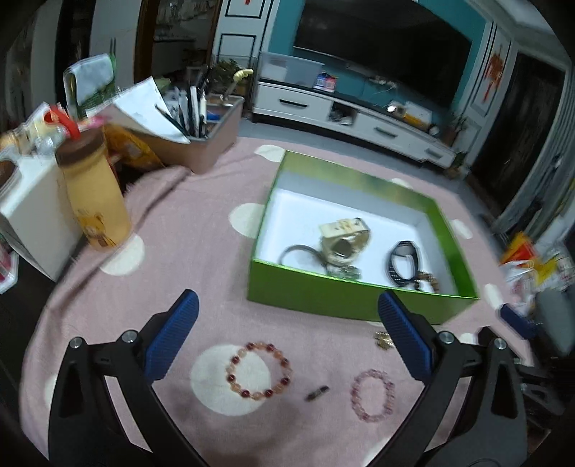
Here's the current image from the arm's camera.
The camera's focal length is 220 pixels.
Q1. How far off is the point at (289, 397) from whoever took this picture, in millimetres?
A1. 155mm

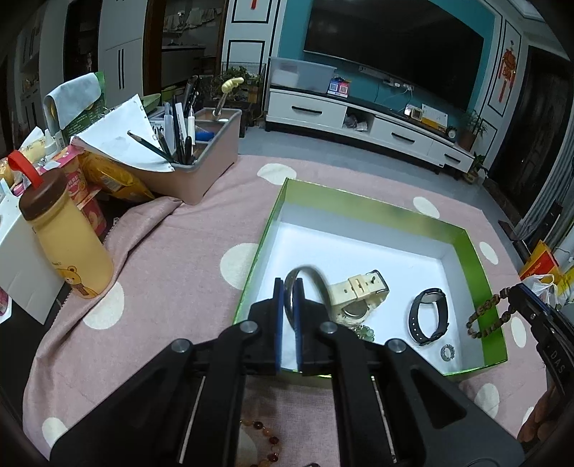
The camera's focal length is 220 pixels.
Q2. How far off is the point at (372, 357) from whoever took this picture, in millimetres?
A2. 65mm

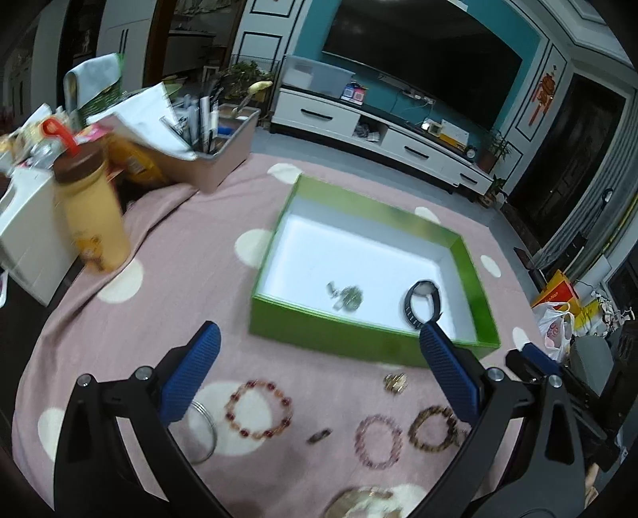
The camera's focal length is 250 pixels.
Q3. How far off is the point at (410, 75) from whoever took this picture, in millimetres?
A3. 1483mm

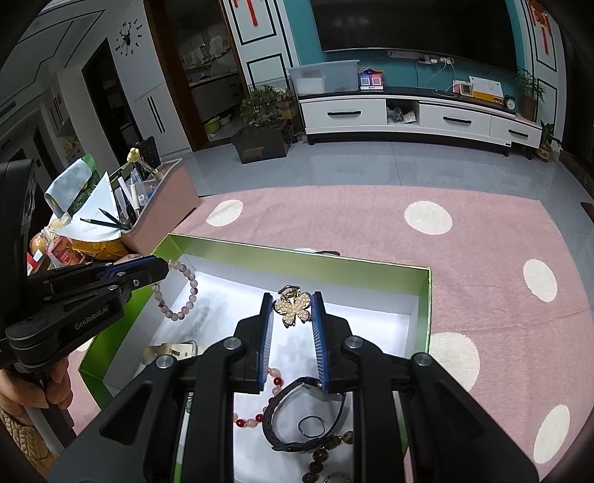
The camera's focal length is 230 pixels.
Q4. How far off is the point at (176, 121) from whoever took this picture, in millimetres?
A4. 2057mm

